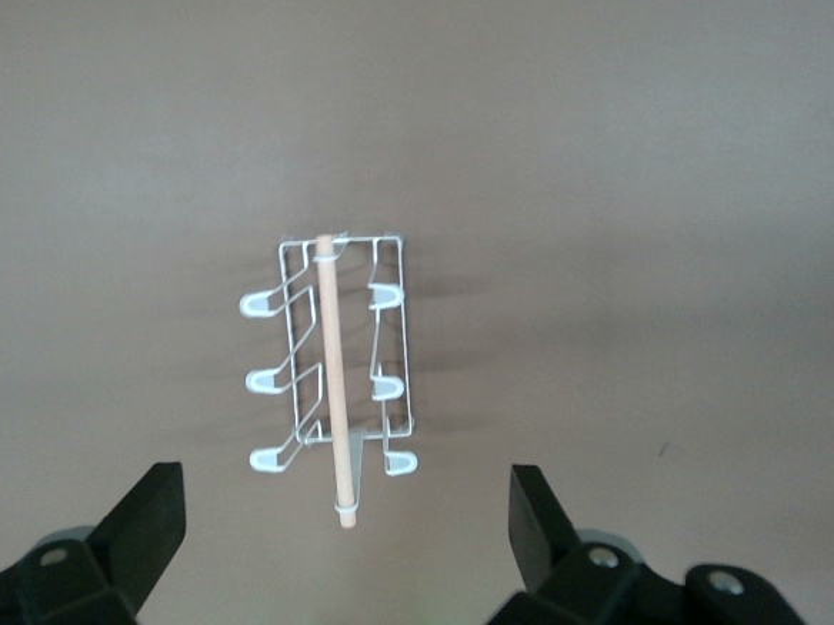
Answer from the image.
To aim at the wooden rod, where should the TCP go, across and up or down?
a) right 0.034 m, up 0.074 m b) left 0.034 m, up 0.074 m c) right 0.034 m, down 0.074 m d) left 0.034 m, down 0.074 m
b) left 0.034 m, up 0.074 m
Forward gap along the gripper's pointing direction between gripper tips and the wooden rod?
a) 0.544 m b) 1.073 m c) 0.276 m d) 0.140 m
c) 0.276 m
